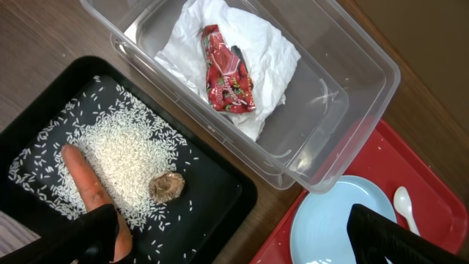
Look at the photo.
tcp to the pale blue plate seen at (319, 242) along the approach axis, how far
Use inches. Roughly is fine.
7 inches
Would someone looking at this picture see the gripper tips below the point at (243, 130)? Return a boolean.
true
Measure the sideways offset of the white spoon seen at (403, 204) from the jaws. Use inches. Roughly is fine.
right 11 inches
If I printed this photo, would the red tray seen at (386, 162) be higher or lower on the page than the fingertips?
higher
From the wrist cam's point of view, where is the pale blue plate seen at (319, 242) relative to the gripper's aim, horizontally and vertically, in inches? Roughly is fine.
right 5 inches, down 9 inches
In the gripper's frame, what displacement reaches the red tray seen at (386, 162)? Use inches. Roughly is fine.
right 10 inches, down 6 inches, forward 10 inches
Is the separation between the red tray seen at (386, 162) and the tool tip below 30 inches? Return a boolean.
true
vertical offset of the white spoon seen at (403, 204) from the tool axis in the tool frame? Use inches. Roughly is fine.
down 8 inches
